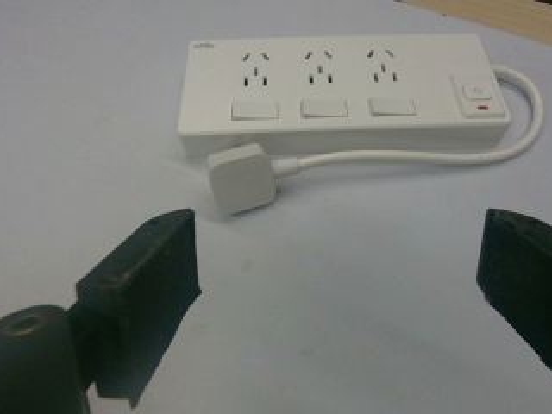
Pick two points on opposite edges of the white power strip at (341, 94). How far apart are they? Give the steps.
Physical size ≈ 20.8 cm
Edges: (182, 99), (500, 90)
Apparent size = √((500 - 182)² + (99 - 90)²) = 318 px
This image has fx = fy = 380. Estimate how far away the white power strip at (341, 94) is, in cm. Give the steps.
Distance from the camera = focal length × physical size / apparent size = 380 × 20.8 / 318 = 24.9 cm
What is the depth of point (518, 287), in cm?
8.3
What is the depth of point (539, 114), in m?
0.26
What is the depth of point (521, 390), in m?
0.19
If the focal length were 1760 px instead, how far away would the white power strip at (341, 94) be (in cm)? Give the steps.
Distance from the camera = focal length × physical size / apparent size = 1760 × 20.8 / 318 = 115.1 cm
